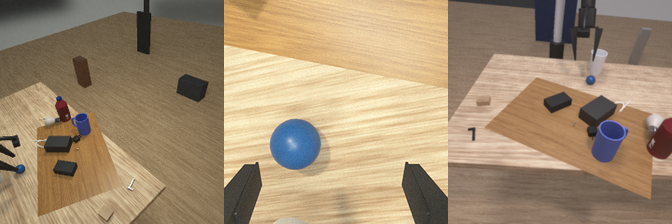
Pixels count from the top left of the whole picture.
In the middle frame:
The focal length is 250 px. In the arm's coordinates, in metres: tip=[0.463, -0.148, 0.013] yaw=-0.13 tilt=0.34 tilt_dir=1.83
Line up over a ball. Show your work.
Ball: at (295, 144)
Where the gripper would land: (348, 123)
Error right in the picture ≈ -0.037 m
Error up in the picture ≈ -0.008 m
Picture right, in the arm's axes = (cos(yaw), sin(yaw)) = (cos(-0.13), sin(-0.13)) = (0.992, -0.130)
Picture up, in the arm's axes = (-sin(yaw), cos(yaw)) = (0.130, 0.992)
Move = error right · picture right + error up · picture up = -0.037 · (0.992, -0.130) + (-0.008) · (0.130, 0.992) = (-0.038, -0.003) m
New position = tip + move = (0.463, -0.148) + (-0.038, -0.003) = (0.425, -0.151) m
Length of the move = √((-0.038)² + (-0.003)²) = 0.038 m
Lined up already (within 0.02 m)? 0.038 ≥ 0.02, so no
